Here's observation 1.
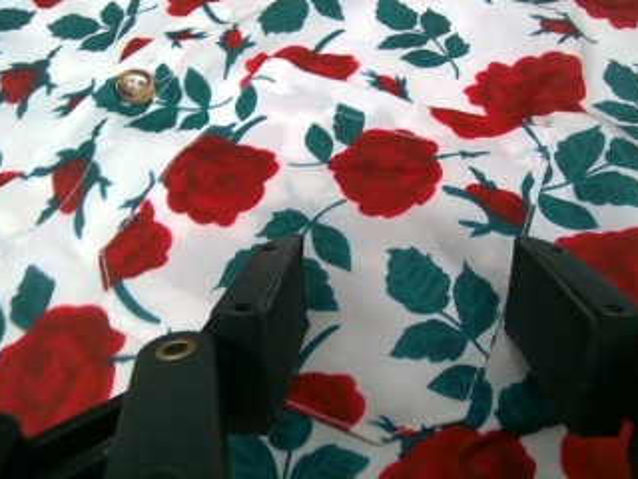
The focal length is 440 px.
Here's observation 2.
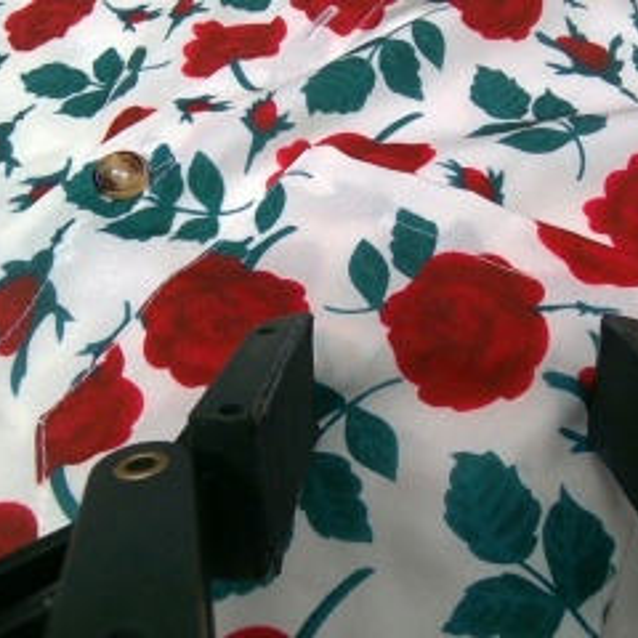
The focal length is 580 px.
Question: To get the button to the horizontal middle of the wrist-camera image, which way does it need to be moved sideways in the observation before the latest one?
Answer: right

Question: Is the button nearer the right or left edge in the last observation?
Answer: left

